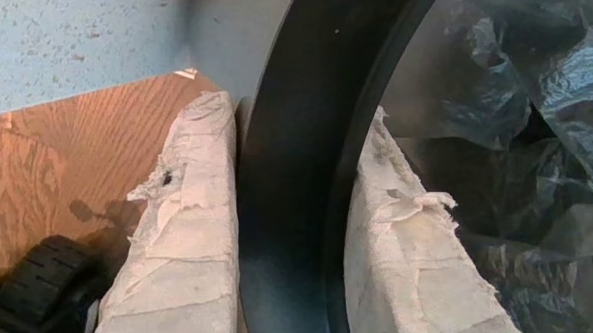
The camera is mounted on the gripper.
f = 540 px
Pixel (56, 150) is at a depth of 23.0 inches.
The real-world distance between pixel (73, 182) and pixel (27, 178) is approximately 2.5 inches.
The image puts pixel (142, 106) at a depth of 21.8 inches.
